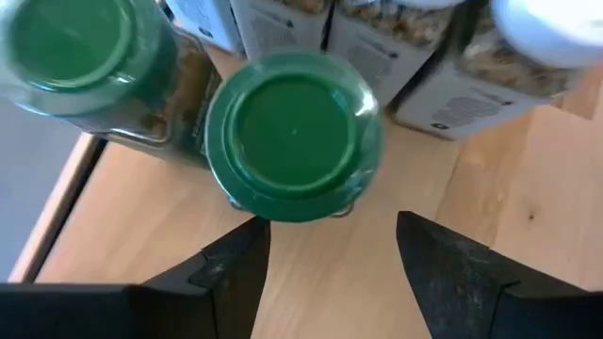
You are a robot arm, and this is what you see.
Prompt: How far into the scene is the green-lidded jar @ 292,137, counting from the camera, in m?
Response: About 0.075 m.

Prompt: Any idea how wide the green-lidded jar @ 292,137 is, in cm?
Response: About 4.5 cm.

